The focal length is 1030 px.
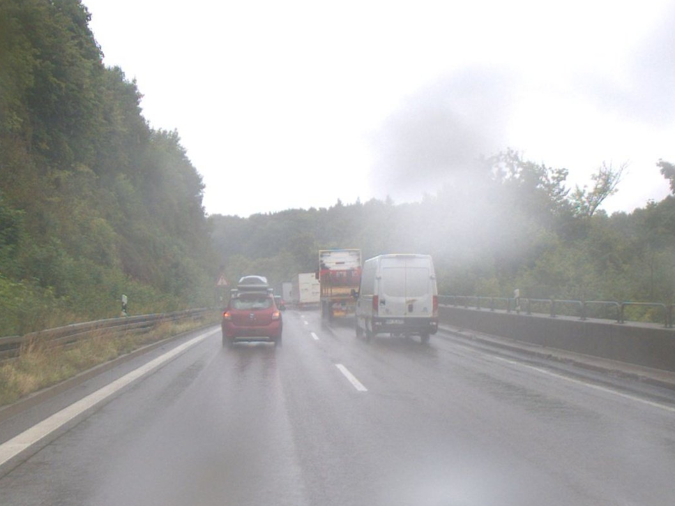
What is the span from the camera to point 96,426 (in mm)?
11554

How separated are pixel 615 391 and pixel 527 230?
43677mm

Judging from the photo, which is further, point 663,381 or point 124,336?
point 124,336

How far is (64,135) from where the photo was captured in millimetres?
54627

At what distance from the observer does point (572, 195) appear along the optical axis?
238ft

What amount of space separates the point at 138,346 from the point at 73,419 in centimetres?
1377

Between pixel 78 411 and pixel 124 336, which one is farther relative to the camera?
pixel 124 336

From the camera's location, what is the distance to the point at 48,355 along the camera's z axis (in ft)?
56.6

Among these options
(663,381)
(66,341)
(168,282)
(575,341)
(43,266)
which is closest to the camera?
(663,381)

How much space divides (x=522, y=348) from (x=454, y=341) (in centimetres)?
374

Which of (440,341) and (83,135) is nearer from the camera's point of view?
(440,341)

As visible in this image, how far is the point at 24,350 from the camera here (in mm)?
15642

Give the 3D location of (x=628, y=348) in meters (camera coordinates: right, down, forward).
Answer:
(5.65, 1.78, 20.46)

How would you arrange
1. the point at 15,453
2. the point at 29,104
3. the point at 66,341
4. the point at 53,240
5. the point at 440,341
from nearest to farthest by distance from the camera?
the point at 15,453 → the point at 66,341 → the point at 440,341 → the point at 53,240 → the point at 29,104

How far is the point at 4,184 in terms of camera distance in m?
37.5

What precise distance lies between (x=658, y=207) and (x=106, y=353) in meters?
24.9

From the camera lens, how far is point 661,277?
152 ft

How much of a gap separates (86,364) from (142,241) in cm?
5500

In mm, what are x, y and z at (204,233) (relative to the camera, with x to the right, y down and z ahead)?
(-10261, -1469, 79064)

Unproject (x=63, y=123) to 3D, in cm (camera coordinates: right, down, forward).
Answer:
(-1423, -641, 5297)

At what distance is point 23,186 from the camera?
38177 mm

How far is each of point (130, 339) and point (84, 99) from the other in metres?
26.7

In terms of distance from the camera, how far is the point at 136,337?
29.4 m
